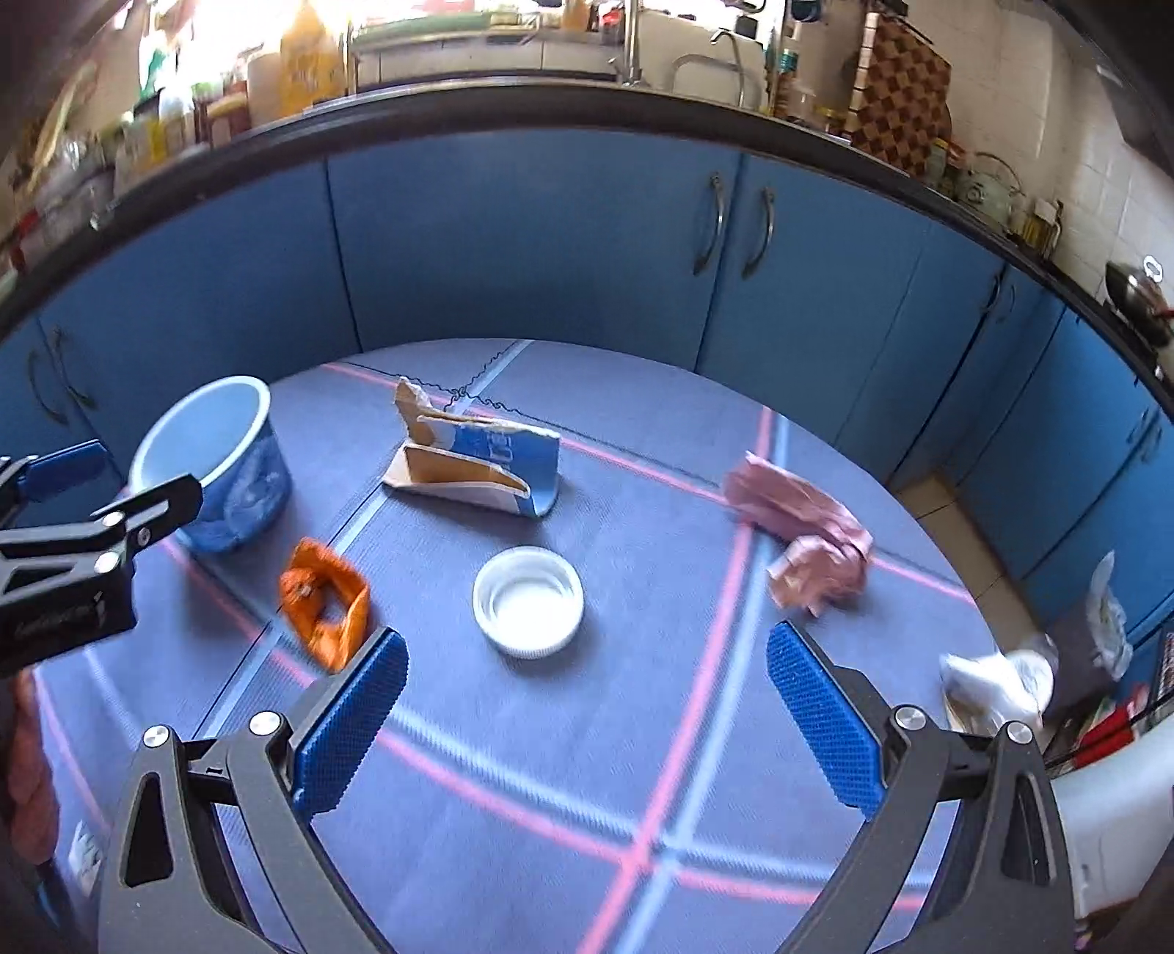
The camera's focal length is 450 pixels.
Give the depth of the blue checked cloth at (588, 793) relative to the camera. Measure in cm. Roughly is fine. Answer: Around 13 cm.
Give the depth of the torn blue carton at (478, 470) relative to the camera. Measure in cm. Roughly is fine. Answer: Around 18 cm.
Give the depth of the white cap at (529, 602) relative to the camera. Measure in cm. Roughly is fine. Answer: Around 17 cm.
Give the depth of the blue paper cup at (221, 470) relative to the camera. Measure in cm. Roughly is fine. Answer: Around 14 cm.
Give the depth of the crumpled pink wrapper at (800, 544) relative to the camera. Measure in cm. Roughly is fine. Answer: Around 17 cm.
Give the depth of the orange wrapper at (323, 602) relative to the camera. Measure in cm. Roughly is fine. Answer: Around 16 cm.
